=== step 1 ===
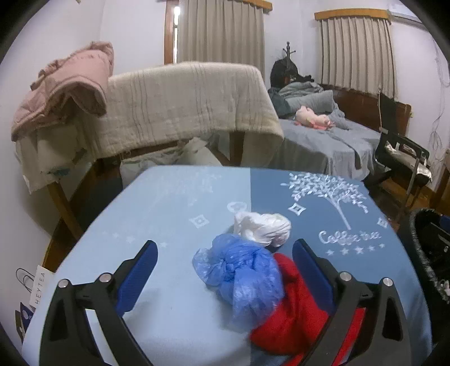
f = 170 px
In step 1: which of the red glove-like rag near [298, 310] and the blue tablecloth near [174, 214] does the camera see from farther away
The blue tablecloth
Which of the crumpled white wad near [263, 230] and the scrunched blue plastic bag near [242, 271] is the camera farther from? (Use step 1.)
The crumpled white wad
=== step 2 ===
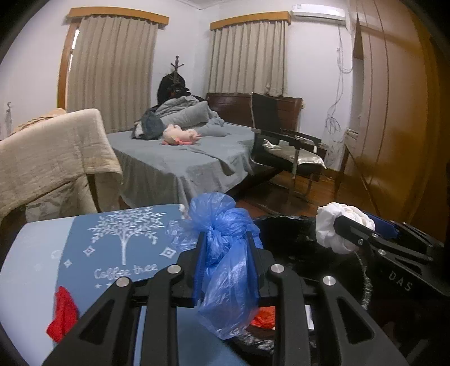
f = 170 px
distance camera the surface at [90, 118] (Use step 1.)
Approx. 0.392 m
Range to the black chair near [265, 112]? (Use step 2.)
Approx. 1.310 m
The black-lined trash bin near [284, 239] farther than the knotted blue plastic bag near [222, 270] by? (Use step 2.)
Approx. 0.318 m
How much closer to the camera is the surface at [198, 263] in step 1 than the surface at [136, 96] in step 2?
1.983 m
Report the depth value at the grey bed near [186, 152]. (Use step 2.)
Approx. 1.040 m
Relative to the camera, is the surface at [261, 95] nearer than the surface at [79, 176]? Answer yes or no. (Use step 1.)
Yes
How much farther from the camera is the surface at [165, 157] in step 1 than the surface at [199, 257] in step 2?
1.674 m
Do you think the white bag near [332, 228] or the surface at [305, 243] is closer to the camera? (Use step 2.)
The white bag near [332, 228]
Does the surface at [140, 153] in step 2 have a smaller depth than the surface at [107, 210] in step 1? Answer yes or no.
No
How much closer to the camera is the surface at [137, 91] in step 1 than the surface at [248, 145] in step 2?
0.989 m
